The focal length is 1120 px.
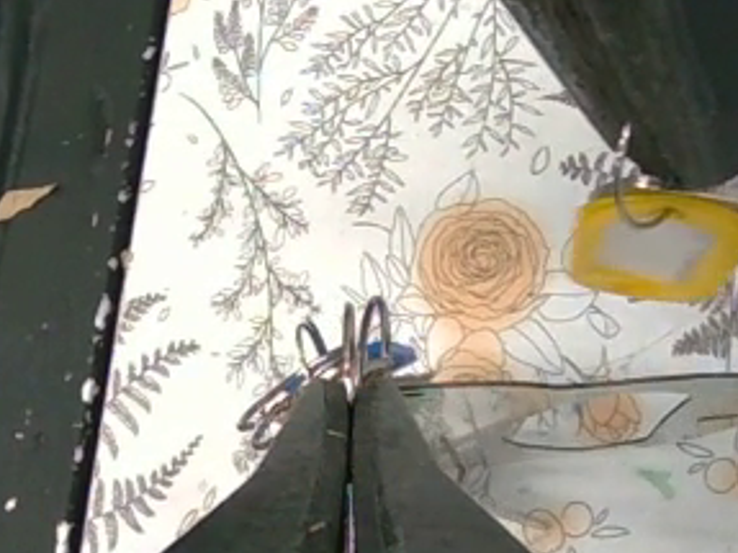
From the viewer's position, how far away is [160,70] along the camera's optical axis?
0.370 m

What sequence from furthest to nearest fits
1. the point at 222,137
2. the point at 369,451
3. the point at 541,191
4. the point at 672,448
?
the point at 222,137, the point at 541,191, the point at 672,448, the point at 369,451

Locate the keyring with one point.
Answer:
[662, 245]

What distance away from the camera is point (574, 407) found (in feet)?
1.054

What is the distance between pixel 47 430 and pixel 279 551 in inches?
11.10

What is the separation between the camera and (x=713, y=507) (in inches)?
12.15

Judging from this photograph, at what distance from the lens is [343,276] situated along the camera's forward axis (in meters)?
0.343

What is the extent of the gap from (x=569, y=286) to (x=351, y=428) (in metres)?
0.213

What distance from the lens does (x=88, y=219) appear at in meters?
0.364

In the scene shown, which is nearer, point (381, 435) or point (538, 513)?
point (381, 435)

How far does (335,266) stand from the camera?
344mm

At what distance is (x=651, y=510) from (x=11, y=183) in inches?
9.06

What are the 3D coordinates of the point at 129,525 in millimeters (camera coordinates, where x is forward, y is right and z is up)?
(341, -73, -77)

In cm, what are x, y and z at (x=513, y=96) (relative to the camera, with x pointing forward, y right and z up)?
(34.3, 4.4, 5.5)

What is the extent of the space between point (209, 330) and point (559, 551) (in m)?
0.125

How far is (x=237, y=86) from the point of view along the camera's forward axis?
14.30 inches

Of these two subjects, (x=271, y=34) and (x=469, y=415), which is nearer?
(x=469, y=415)

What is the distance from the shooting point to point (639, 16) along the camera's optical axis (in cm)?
9.8
